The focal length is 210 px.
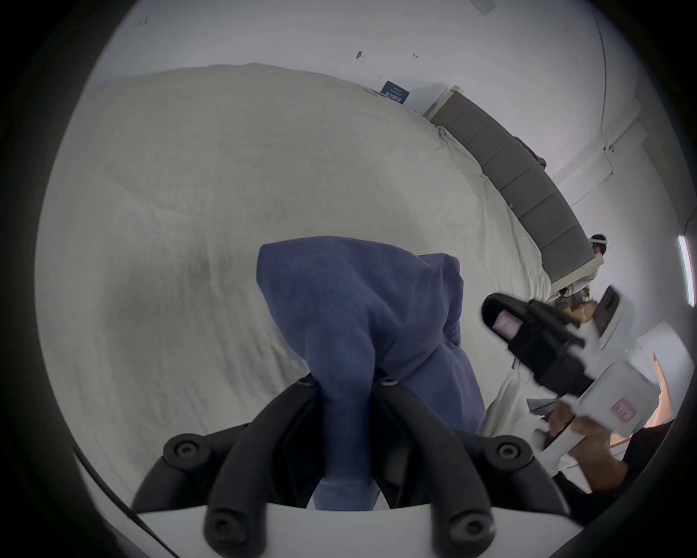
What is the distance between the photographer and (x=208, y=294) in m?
0.13

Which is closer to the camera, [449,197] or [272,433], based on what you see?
[272,433]

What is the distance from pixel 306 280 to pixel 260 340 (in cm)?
6.8

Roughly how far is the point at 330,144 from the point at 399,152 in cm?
20.8

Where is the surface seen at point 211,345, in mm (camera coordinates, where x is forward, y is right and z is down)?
(121, -98, 47)

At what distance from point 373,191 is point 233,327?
10.05 inches

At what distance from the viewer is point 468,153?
0.77 m

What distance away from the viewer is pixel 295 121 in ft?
0.94

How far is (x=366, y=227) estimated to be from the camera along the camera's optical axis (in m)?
0.24

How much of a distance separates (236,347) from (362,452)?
108 mm

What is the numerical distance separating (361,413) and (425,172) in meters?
0.51

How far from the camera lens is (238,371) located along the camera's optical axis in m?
0.12

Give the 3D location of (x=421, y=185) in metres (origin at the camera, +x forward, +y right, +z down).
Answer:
(0.384, 0.151, -0.195)

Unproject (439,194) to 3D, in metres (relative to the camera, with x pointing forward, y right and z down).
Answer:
(0.414, 0.206, -0.194)

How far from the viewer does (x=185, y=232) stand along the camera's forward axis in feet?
0.46

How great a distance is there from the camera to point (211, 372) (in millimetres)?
113

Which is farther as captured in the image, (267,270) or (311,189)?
(311,189)

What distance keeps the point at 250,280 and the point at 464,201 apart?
0.56m

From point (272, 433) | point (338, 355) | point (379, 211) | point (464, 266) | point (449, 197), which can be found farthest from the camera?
point (449, 197)

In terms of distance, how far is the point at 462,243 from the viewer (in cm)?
36.8

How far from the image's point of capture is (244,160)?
7.83 inches

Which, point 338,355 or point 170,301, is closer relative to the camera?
point 338,355

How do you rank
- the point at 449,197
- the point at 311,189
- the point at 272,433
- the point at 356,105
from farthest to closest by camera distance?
the point at 356,105, the point at 449,197, the point at 311,189, the point at 272,433
